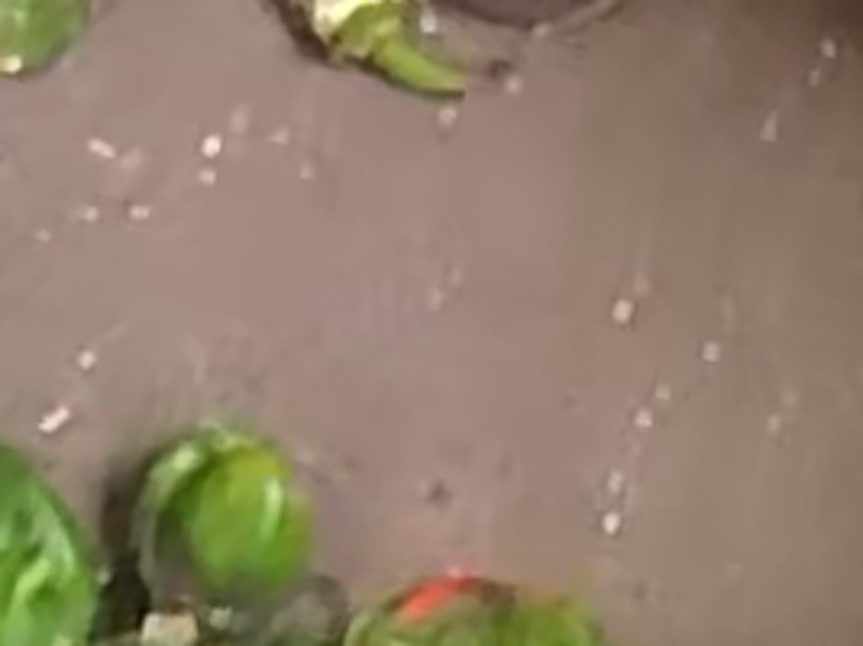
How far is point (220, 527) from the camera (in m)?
0.587
